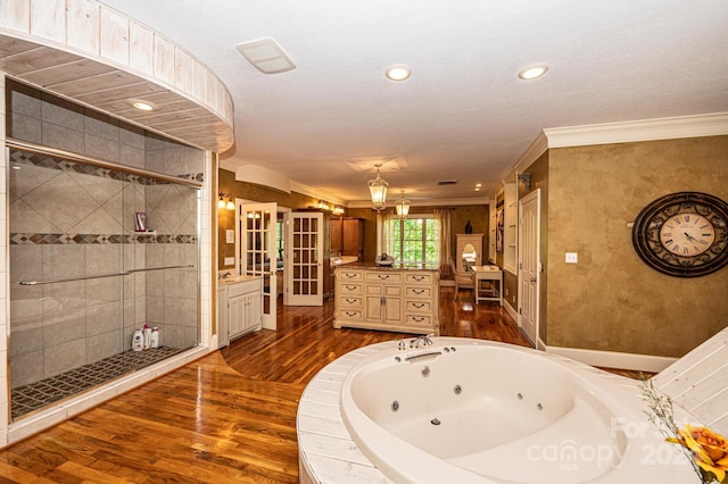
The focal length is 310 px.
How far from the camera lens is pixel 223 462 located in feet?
5.64

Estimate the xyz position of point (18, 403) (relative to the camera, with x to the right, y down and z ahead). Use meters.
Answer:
(-2.42, 1.14, 2.17)

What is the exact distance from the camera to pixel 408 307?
172 inches

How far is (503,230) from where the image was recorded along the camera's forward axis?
20.4ft

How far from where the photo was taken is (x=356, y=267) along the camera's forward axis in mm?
4621

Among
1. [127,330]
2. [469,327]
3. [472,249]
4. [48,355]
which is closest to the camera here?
[48,355]

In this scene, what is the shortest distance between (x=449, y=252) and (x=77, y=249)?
25.4 ft

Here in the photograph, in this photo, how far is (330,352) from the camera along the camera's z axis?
3.62 m

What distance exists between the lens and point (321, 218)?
6211mm

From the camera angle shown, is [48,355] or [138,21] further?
[48,355]

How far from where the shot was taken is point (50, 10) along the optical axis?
1.50 metres

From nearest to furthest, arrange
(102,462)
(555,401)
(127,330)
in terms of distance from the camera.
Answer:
(102,462) → (555,401) → (127,330)

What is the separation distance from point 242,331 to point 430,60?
3.78 meters

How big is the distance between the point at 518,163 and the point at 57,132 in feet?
17.8

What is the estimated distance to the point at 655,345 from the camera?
125 inches

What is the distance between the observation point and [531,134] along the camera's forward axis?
348 cm

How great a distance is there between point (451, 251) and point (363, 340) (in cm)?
532

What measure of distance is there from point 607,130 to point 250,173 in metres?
4.64

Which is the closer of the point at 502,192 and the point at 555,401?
the point at 555,401

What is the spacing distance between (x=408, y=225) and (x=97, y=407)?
7.74m

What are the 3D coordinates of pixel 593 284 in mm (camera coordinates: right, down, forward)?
(2459, 458, 3314)

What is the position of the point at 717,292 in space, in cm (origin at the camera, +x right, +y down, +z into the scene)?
(344, 49, 301)

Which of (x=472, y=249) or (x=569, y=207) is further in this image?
(x=472, y=249)
